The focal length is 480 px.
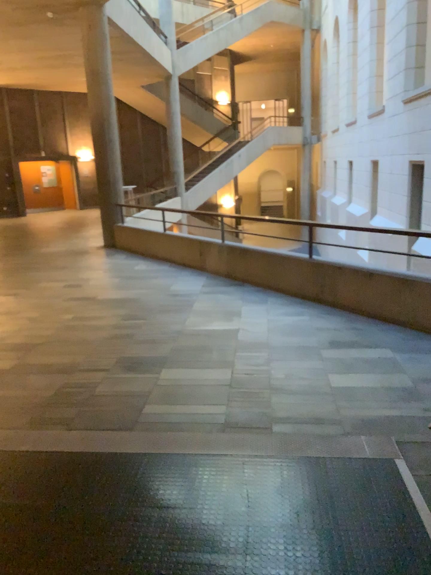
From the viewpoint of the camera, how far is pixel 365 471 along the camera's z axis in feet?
8.40

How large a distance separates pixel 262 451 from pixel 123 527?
3.03 feet

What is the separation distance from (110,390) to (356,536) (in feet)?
7.06

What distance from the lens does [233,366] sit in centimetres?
405

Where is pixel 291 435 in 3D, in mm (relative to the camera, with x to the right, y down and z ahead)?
(476, 951, 2963)

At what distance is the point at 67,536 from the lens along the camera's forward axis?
2168mm

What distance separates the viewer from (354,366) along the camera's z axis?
394cm

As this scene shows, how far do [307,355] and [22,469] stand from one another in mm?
2452

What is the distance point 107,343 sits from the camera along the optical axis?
4.66 meters

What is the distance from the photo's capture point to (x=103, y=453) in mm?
2840

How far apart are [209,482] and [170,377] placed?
1.43m

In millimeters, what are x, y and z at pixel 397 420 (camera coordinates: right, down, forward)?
(1176, 893, 3096)

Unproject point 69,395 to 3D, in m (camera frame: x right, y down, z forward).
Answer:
(-1.10, 0.86, 3.64)

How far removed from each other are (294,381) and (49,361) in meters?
2.16

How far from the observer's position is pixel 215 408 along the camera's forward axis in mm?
3357

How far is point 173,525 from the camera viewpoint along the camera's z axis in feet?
7.24

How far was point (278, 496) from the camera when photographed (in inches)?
93.9
